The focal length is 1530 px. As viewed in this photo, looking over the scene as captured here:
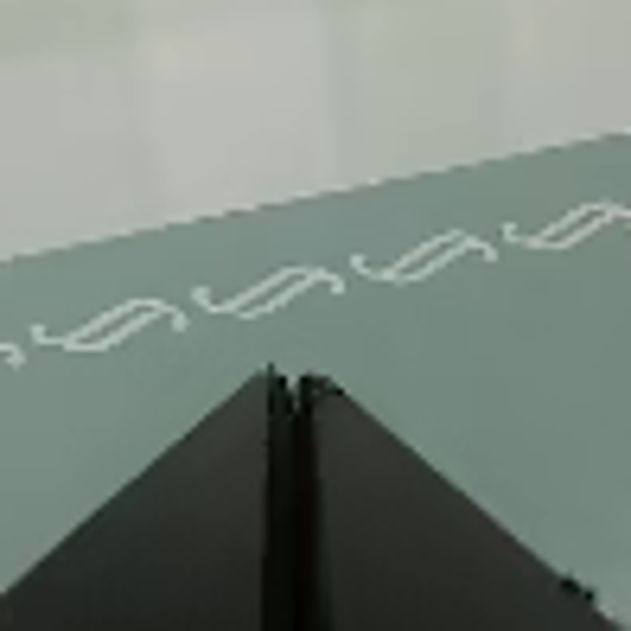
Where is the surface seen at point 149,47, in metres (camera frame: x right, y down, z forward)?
(-0.033, -0.054, 0.307)

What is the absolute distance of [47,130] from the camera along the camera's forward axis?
0.306 meters

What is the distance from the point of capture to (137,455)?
0.327 m

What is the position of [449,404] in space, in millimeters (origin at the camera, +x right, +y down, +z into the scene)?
(30, 20, 342)

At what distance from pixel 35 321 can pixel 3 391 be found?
0.016 meters

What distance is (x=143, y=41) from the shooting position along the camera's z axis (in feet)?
1.004

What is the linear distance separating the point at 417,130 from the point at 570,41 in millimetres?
39

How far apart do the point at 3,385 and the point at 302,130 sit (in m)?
0.081

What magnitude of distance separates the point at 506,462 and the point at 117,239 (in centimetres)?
10.3

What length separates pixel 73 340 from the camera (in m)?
0.318

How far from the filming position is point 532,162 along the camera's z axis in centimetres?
33.3

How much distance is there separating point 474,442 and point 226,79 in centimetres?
10.0

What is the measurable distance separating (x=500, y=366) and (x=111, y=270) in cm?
9.0

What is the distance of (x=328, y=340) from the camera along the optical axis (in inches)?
13.05

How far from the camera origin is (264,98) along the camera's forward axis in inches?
12.41

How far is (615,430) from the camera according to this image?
35.4 centimetres

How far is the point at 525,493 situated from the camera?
0.352 m

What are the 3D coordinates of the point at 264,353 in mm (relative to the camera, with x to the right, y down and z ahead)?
(-11, 8, 329)
